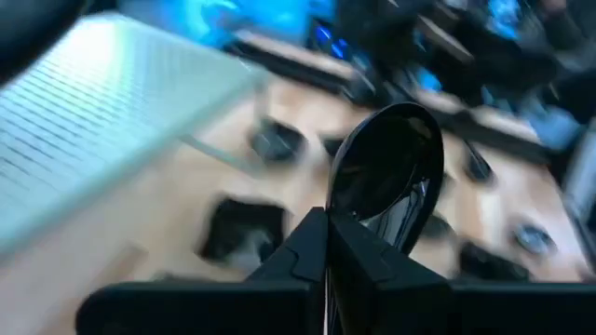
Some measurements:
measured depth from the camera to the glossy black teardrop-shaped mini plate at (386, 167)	11.8 cm.
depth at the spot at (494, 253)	38.5 cm.
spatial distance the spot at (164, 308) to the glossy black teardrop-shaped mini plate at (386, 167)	9.8 cm.
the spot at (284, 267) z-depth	6.4 cm.
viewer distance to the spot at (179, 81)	29.3 cm.
